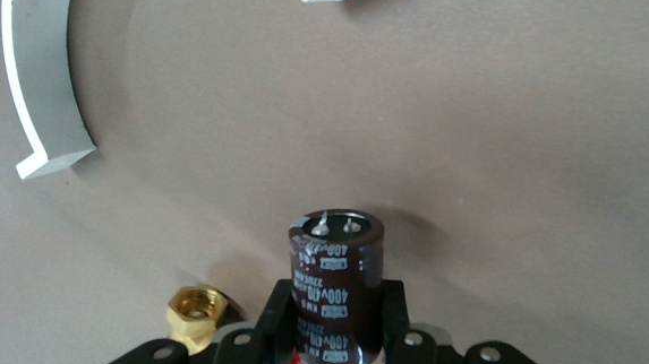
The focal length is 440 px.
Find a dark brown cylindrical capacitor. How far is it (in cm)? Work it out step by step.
Pixel: (335, 254)
Edges: (292, 291), (381, 291)
Span in pixels = 381 - 292 = 89 px
Real span: about 2.8 cm
Depth = focal length * real span / span in pixels = 440 * 2.8 / 89 = 13.8 cm
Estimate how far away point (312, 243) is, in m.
0.13
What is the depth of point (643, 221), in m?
0.14
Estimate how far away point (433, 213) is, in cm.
16.6
